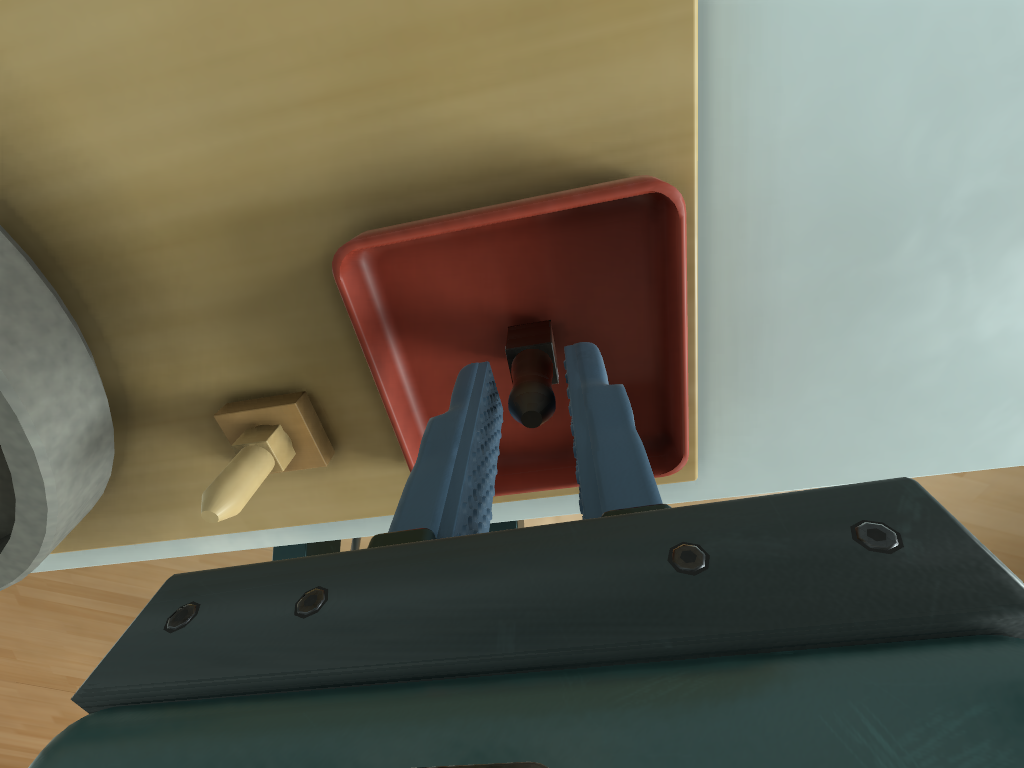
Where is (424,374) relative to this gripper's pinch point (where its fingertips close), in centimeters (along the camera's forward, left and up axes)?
(3.3, 4.2, 0.2)

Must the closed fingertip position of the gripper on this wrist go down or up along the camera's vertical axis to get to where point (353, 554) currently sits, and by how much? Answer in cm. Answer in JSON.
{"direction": "down", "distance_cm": 2.7}

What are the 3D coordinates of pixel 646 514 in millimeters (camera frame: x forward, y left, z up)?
(63, -18, -18)

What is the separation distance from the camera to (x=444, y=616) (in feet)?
0.186

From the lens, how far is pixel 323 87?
14.0 centimetres

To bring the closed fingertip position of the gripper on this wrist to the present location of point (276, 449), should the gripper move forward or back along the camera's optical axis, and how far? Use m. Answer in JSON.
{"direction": "forward", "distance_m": 0.035}

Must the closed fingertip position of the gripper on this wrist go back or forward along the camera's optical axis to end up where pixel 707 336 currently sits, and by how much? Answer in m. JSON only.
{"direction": "forward", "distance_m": 0.035}

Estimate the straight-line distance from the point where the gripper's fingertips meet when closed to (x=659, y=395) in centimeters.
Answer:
6.2

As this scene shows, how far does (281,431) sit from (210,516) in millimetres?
43

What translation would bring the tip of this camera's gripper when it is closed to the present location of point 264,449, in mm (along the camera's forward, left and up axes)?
(32, 106, -28)

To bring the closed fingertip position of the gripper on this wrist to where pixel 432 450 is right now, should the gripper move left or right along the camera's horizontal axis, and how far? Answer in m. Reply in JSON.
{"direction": "left", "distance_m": 0.026}

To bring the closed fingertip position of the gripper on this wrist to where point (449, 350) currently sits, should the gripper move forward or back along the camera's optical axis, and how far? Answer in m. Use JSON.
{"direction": "forward", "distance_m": 0.027}

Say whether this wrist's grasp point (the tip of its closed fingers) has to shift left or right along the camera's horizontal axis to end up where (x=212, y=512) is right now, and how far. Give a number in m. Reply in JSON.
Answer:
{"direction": "left", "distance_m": 0.110}

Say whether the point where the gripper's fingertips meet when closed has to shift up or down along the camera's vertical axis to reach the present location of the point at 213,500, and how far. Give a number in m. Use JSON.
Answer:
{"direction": "down", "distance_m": 0.042}

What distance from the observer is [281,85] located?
0.141 m

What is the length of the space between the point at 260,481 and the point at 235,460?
1.2 cm

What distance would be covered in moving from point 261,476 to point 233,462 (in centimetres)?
1.1

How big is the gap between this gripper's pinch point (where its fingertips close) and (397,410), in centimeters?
5.7

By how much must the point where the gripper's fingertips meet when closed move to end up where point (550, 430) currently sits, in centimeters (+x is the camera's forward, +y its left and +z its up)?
(4.4, -1.0, -2.1)

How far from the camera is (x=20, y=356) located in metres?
0.152
